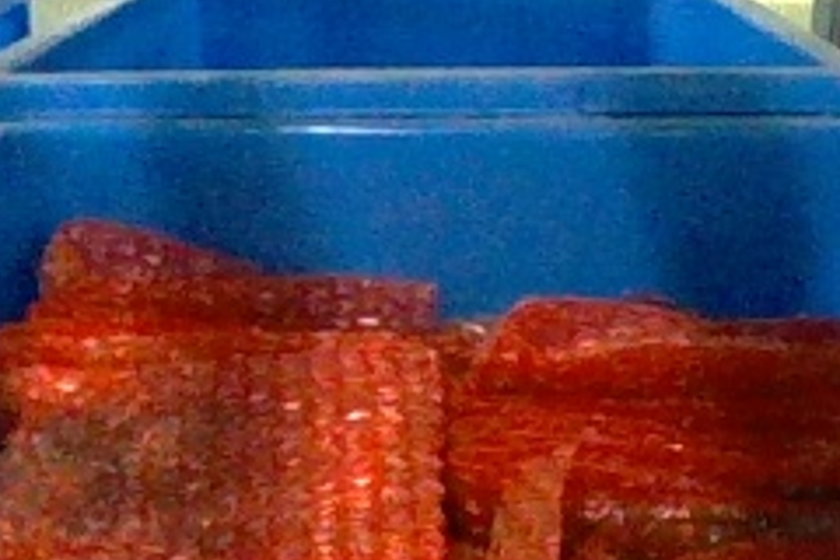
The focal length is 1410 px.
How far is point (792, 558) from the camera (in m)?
0.417
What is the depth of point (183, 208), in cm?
51.3
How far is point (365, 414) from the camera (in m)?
0.417
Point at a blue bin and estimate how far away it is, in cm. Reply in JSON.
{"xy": [607, 36], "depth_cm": 95.7}
